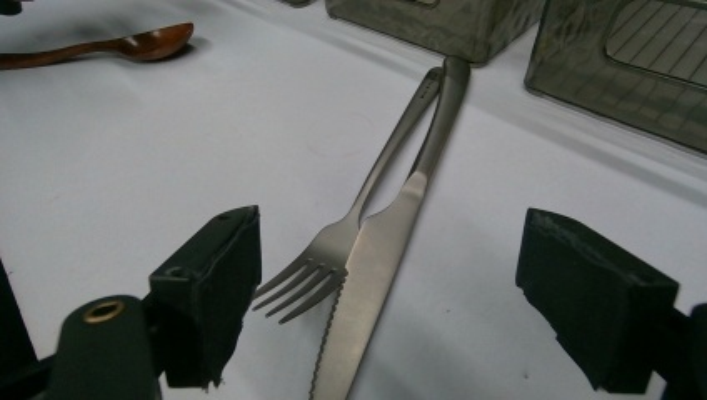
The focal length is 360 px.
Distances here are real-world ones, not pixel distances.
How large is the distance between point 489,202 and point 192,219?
0.144 metres

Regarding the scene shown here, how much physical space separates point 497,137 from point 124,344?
0.608 feet

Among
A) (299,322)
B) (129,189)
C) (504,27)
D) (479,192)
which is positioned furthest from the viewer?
(504,27)

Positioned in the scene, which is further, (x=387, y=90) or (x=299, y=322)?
(x=387, y=90)

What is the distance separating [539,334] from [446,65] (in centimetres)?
16.8

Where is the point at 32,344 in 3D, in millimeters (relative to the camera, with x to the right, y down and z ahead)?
(-131, 59, 147)

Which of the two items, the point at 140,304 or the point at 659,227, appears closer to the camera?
the point at 140,304

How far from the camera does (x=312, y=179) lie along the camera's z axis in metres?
0.187

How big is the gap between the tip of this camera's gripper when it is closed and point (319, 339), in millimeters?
54

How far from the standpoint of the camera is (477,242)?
15.3 cm

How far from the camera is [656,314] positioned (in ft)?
0.206

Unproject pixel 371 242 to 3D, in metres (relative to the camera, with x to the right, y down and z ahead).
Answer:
(0.008, 0.018, 0.159)

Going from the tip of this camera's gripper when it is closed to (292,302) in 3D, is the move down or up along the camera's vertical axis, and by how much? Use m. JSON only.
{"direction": "down", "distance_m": 0.033}

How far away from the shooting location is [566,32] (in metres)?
0.178

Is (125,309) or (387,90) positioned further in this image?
(387,90)

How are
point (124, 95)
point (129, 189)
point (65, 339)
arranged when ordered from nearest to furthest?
1. point (65, 339)
2. point (129, 189)
3. point (124, 95)

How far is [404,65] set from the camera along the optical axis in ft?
0.792

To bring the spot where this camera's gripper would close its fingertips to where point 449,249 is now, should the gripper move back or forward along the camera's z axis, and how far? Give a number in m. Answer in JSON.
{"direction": "forward", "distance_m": 0.041}

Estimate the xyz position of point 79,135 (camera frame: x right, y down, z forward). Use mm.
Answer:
(-180, -43, 237)

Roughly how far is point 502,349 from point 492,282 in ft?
0.083

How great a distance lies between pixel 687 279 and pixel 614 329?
10.2cm

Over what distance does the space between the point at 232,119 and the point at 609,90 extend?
210 mm

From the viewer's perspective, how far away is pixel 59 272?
0.558 ft

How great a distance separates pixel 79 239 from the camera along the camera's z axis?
0.594 feet

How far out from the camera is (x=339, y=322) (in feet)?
0.455

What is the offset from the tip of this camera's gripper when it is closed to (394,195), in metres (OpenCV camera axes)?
(0.011, -0.011, 0.062)

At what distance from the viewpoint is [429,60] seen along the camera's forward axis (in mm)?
241
